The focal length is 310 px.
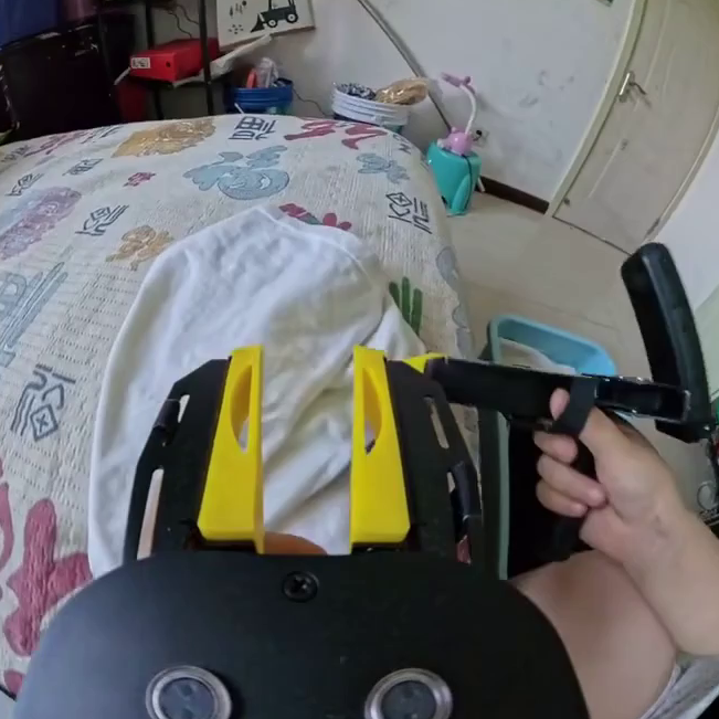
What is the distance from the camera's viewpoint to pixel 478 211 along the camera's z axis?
5.899ft

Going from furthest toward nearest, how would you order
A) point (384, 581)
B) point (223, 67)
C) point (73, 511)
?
point (223, 67)
point (73, 511)
point (384, 581)

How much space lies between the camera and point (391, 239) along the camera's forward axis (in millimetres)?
434

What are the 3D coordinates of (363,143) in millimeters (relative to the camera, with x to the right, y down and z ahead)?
(26, -465, 576)

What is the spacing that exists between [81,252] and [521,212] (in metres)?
2.497

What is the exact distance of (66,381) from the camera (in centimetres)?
22.6

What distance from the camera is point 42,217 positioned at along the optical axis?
31.9cm

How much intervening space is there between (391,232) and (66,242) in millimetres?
505

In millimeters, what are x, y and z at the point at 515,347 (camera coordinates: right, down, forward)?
(434, -29, 816)

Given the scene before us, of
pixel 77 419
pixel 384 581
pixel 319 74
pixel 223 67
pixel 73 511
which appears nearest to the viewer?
pixel 384 581

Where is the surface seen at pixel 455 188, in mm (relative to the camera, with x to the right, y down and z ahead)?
(565, -933, 1547)

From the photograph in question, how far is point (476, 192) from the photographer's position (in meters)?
1.924

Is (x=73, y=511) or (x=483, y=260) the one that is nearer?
(x=73, y=511)

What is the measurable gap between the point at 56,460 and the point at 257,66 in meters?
1.909

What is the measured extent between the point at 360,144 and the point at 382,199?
216mm

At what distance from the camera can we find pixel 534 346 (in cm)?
82.9

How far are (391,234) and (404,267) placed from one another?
67 millimetres

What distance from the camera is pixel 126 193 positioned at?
15.07 inches

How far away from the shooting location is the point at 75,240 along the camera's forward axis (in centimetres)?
31.3

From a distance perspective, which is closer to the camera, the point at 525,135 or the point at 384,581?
the point at 384,581

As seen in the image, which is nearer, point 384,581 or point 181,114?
point 384,581

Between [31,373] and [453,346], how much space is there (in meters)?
0.499

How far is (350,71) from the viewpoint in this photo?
52.09 inches
